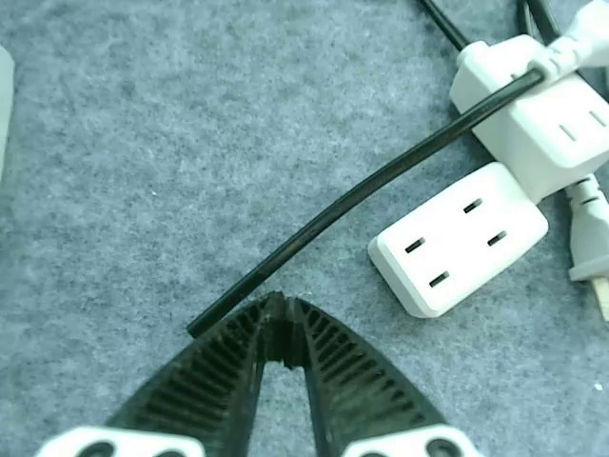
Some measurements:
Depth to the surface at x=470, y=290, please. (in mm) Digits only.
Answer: 120
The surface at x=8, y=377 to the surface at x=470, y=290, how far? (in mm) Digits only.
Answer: 136
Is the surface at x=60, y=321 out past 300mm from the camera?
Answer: no
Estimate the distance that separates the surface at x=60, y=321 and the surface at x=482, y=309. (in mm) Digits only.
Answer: 130
